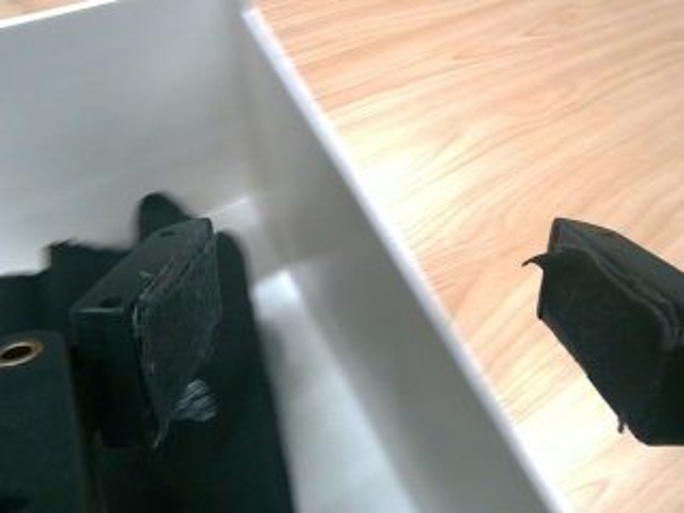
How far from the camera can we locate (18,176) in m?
0.198

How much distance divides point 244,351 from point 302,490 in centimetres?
7.5

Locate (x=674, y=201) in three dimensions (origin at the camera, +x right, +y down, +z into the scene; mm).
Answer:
(249, -41, 340)

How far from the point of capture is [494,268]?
29.8 cm

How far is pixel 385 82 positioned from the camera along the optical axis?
1.152ft

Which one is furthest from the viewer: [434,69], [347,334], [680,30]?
[680,30]

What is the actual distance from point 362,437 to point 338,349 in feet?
0.154

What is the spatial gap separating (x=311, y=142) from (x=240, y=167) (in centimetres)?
10.8

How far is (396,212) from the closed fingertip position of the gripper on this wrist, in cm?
19.8

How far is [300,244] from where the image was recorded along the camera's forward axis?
23.3 centimetres

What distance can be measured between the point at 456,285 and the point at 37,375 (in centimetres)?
25.3

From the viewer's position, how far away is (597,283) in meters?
0.085

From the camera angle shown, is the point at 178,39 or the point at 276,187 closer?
the point at 178,39

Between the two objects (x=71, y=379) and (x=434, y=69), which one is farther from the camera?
(x=434, y=69)

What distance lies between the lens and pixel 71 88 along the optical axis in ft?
0.589

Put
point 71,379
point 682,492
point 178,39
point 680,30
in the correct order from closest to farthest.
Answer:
point 71,379 < point 178,39 < point 682,492 < point 680,30

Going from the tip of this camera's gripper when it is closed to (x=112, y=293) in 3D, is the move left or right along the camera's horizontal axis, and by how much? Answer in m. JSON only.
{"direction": "left", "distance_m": 0.048}

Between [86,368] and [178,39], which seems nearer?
[86,368]

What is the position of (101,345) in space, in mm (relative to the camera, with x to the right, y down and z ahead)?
(-36, 13, 70)

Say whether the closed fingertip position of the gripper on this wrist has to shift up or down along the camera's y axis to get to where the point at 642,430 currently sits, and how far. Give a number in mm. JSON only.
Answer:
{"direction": "down", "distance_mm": 27}

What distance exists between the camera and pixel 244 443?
0.207 metres

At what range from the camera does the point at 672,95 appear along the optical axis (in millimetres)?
388

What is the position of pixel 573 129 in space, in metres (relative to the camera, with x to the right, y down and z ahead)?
(0.181, -0.099, 0.356)

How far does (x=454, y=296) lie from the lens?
0.940ft

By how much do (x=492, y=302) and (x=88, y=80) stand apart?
241 millimetres

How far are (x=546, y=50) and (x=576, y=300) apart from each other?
0.372 m

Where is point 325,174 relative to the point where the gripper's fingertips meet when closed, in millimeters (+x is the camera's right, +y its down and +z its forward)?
(-18, -31, 53)
